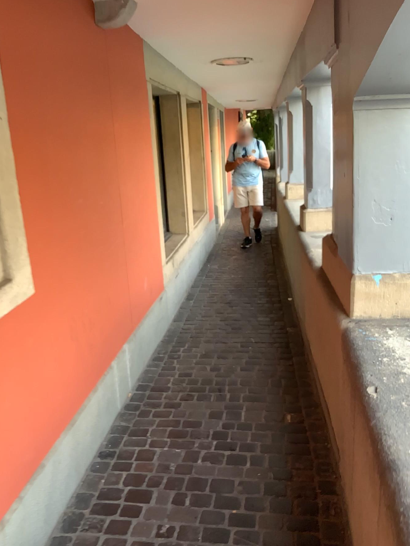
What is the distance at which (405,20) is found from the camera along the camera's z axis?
3.75 ft

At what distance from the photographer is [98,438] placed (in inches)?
95.7

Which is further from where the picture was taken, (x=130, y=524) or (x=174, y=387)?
(x=174, y=387)

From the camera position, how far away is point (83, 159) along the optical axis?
2.35m

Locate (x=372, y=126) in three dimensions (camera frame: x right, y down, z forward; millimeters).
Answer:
(635, -554, 1896)

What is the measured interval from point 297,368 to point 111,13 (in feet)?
7.47

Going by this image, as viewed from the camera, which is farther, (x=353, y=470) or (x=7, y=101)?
(x=7, y=101)

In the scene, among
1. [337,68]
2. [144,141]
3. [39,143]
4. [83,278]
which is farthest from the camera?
[144,141]

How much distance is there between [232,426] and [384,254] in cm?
117

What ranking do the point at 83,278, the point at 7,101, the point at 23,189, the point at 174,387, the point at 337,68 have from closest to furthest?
the point at 7,101, the point at 23,189, the point at 337,68, the point at 83,278, the point at 174,387

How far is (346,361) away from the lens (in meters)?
1.79

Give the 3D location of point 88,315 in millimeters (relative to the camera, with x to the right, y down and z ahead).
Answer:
(-561, 204, 2414)

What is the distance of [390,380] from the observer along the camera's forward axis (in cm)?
155

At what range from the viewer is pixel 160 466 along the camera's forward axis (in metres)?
2.26

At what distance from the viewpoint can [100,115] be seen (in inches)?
100

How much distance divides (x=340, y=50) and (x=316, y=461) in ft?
5.71

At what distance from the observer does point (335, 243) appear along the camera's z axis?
2352 millimetres

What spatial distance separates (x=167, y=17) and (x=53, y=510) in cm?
262

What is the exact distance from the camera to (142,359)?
3.22 m

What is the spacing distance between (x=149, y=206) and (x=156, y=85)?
102 cm

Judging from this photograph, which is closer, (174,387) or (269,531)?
(269,531)

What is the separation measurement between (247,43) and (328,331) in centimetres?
253

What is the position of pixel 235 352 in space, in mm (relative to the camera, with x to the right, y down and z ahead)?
(209, 551, 3454)
